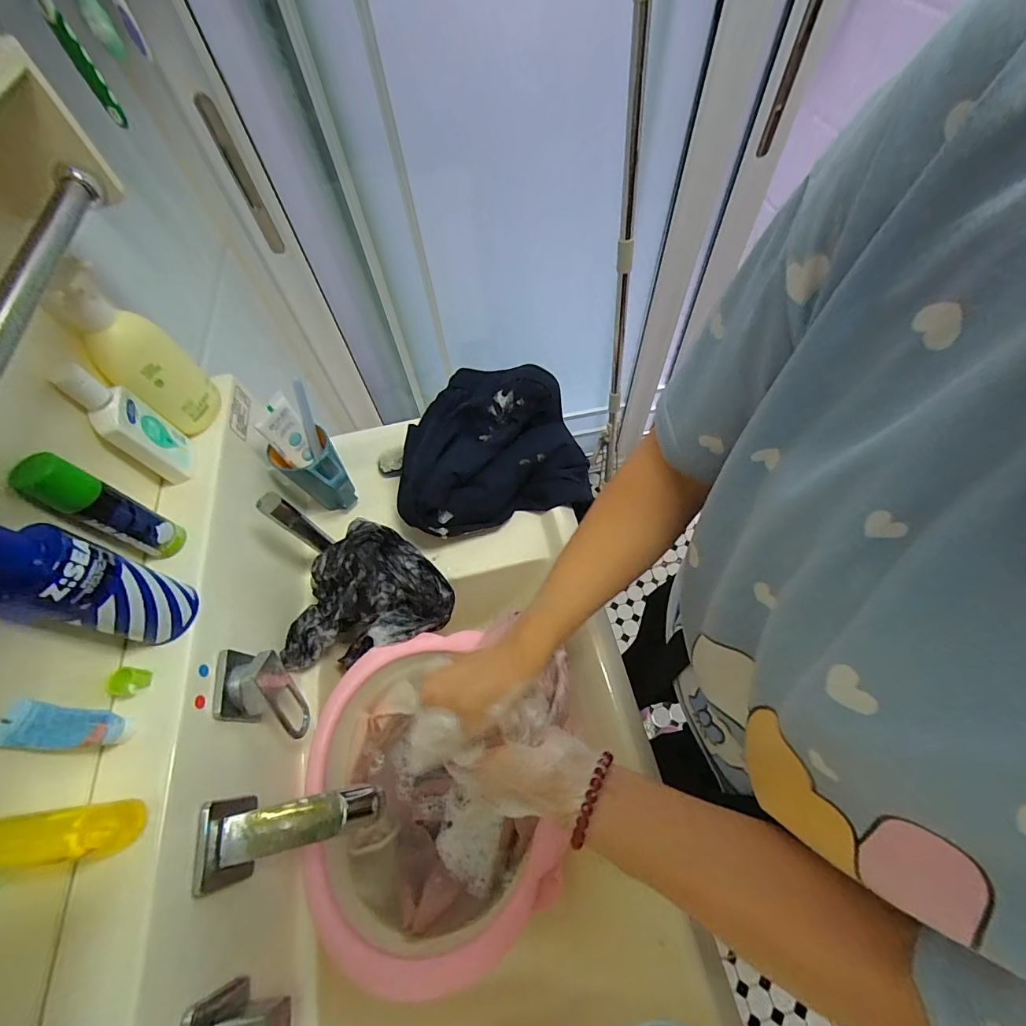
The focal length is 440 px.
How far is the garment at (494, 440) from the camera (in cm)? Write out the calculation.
Edge pixels: (401, 461), (588, 461)
Actual span ~ 25.8 cm
Apparent span = 588 - 401 = 187 px
Depth = focal length * actual span / apparent span = 440 * 25.8 / 187 = 60.7 cm
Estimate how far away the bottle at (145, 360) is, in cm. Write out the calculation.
Edge pixels: (53, 292), (215, 420)
Actual span ~ 20.3 cm
Apparent span = sqrt((215 - 53)**2 + (420 - 292)**2) = 206 px
Depth = focal length * actual span / apparent span = 440 * 20.3 / 206 = 43.4 cm
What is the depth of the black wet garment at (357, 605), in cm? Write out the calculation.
Edge pixels: (293, 622), (449, 622)
Actual span ~ 18.3 cm
Apparent span = 449 - 293 = 156 px
Depth = focal length * actual span / apparent span = 440 * 18.3 / 156 = 51.6 cm
